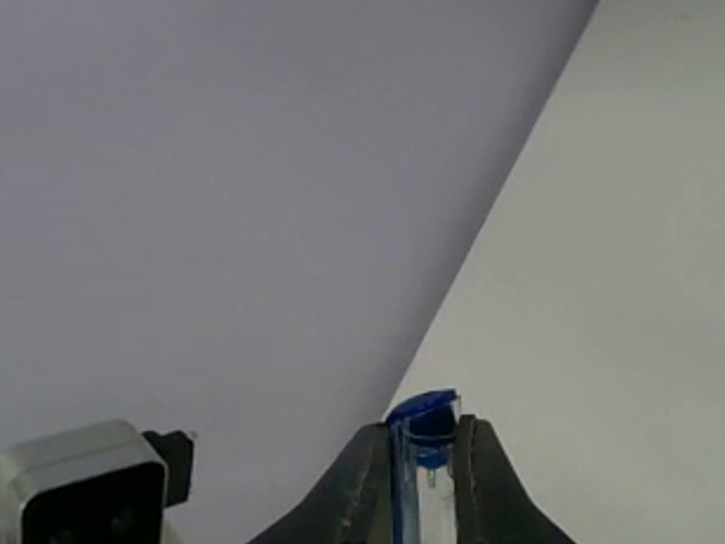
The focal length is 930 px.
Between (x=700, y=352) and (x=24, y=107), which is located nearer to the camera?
(x=700, y=352)

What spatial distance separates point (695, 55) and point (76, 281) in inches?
17.66

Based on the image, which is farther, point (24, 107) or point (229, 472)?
point (229, 472)

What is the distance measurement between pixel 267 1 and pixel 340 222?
0.549 ft

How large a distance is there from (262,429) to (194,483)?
2.59 inches

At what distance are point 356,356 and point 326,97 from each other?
0.661 feet

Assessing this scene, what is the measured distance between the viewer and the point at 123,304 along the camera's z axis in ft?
2.265

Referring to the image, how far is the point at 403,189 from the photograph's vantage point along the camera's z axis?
73.3 cm

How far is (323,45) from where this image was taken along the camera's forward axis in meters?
0.698

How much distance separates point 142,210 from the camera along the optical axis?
0.683 m

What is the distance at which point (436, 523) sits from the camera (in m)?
0.148

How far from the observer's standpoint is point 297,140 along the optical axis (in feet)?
2.312

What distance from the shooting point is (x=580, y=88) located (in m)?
0.710

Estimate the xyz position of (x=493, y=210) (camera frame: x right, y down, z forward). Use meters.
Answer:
(0.106, -0.049, 0.747)

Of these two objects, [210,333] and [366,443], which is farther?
[210,333]

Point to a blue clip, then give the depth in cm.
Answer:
(429, 502), 14.8 cm

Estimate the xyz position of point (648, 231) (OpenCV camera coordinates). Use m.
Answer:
(0.171, -0.024, 0.544)

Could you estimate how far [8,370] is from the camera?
0.676m
